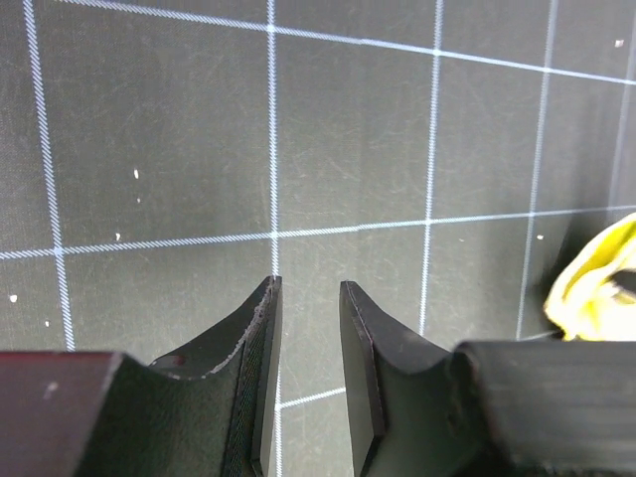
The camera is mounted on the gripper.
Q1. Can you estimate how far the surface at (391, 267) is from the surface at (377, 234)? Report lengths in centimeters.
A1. 2.6 centimetres

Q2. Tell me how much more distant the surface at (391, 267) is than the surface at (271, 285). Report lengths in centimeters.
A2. 12.6 centimetres

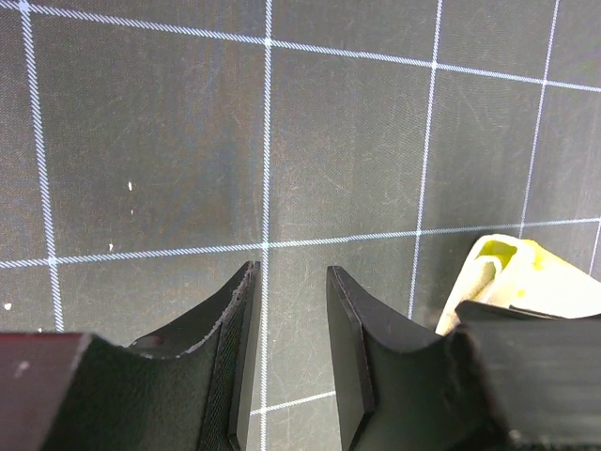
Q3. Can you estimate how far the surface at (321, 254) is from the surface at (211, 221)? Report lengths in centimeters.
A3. 7.0 centimetres

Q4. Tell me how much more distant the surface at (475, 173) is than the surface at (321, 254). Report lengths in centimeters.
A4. 3.5 centimetres

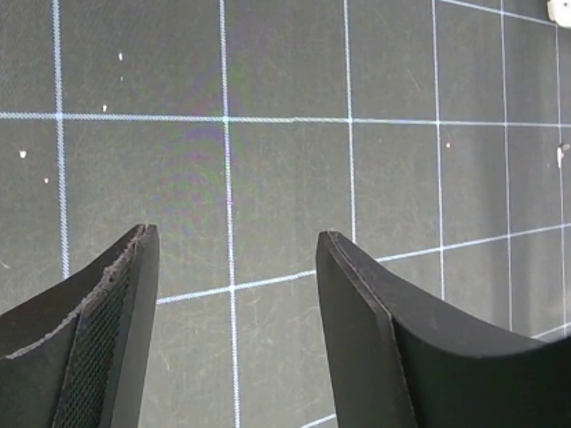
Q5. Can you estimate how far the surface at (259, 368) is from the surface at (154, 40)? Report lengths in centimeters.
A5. 22.1 centimetres

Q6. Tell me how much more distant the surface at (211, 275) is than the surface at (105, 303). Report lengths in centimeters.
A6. 24.8 centimetres

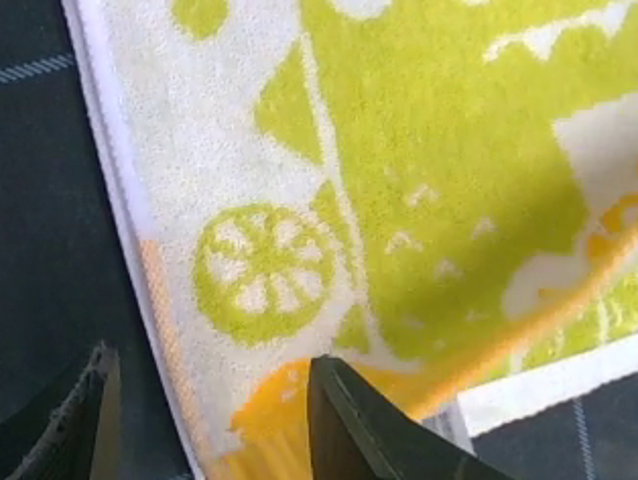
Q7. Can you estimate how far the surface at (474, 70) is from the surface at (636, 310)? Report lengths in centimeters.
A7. 9.3 centimetres

